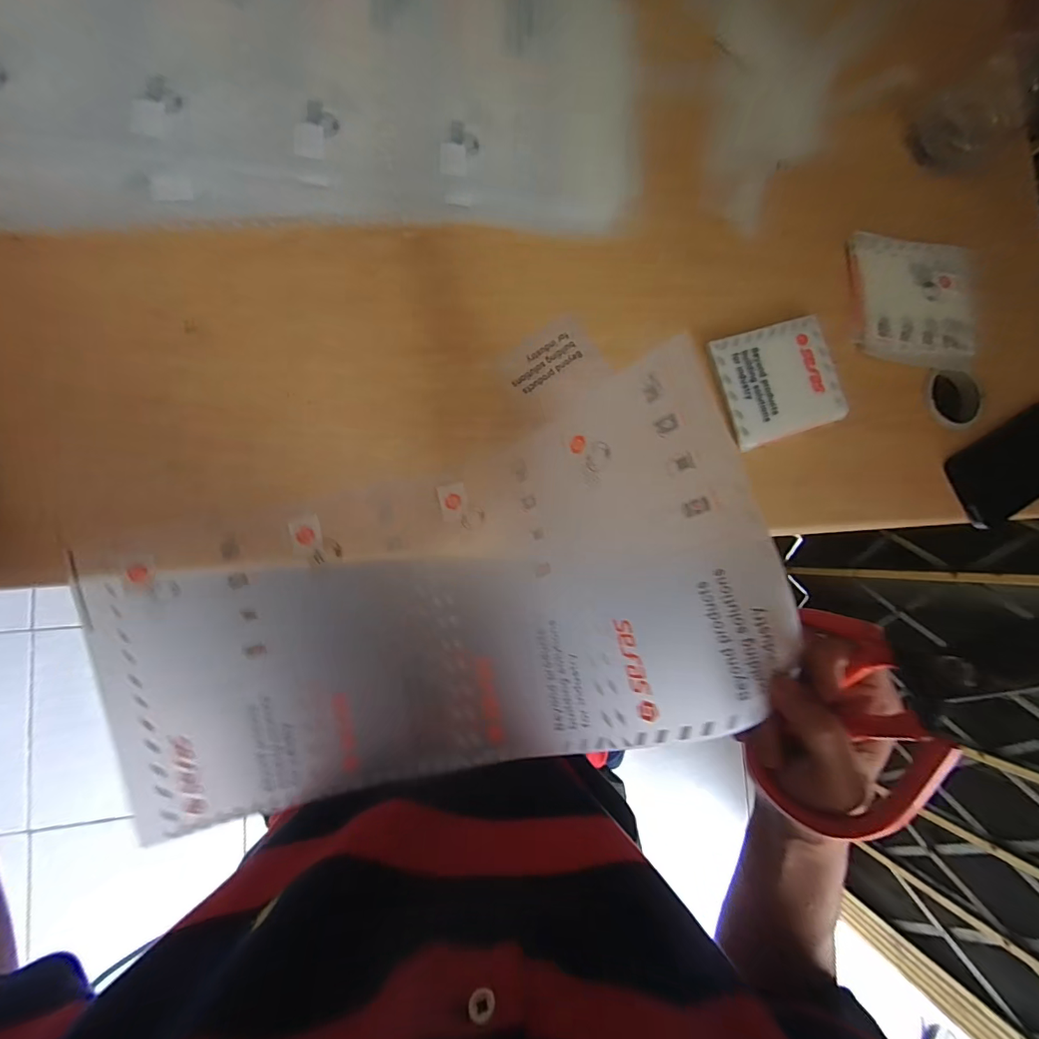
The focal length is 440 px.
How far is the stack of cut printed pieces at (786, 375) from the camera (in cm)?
39.1
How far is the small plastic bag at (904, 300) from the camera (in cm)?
41.8
